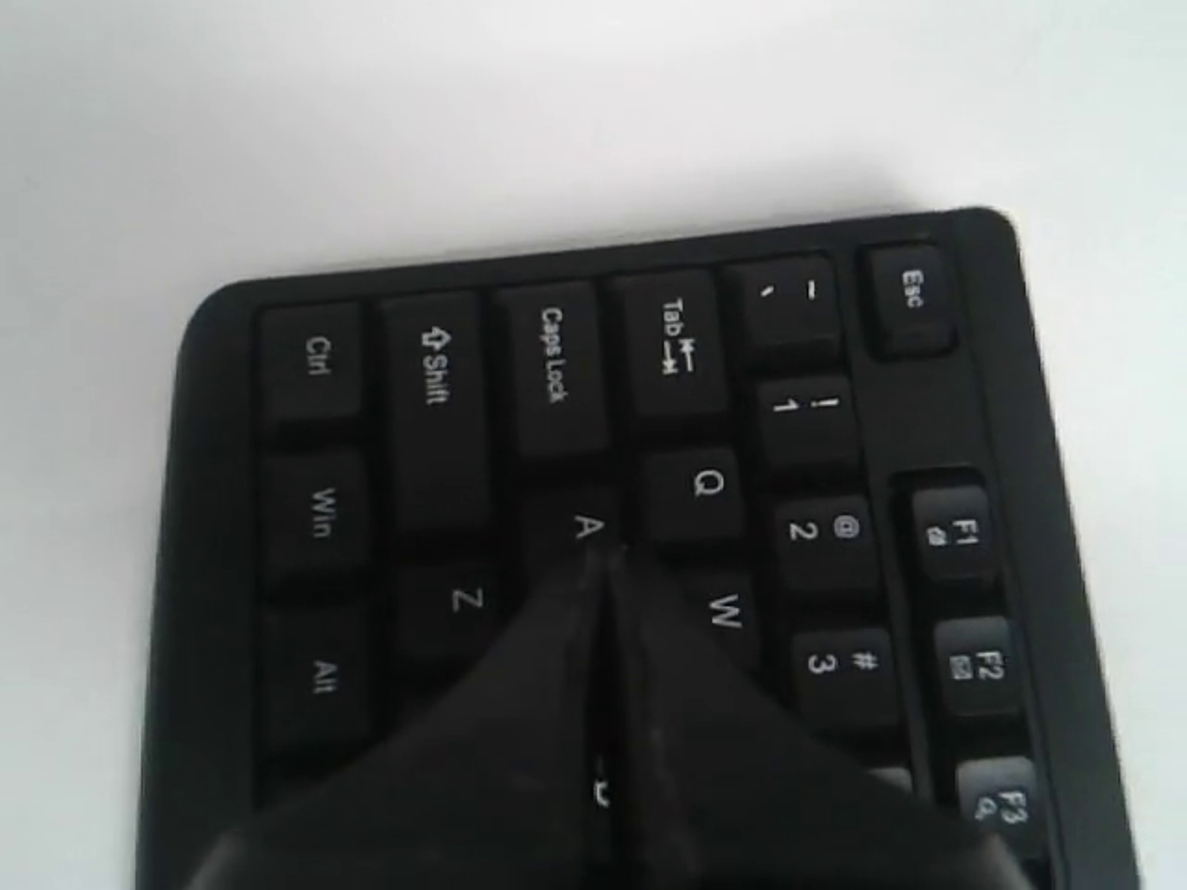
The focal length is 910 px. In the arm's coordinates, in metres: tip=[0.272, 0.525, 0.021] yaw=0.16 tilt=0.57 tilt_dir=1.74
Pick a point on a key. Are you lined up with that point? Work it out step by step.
Key: at (590, 527)
Where the gripper would land: (597, 653)
Gap right in the picture ≈ -0.001 m
Gap up in the picture ≈ 0.019 m
Picture right, in the arm's axes = (cos(yaw), sin(yaw)) = (cos(0.16), sin(0.16)) = (0.987, 0.159)
Picture up, in the arm's axes = (-sin(yaw), cos(yaw)) = (-0.159, 0.987)
Move = gap right × picture right + gap up × picture up = -0.001 × (0.987, 0.159) + 0.019 × (-0.159, 0.987) = (-0.004, 0.019) m
Target = tip + move = (0.272, 0.525) + (-0.004, 0.019) = (0.268, 0.544) m
Distance to move = √((-0.004)² + 0.019²) = 0.019 m
Lined up (within 0.02 m)? 0.019 < 0.02, so yes
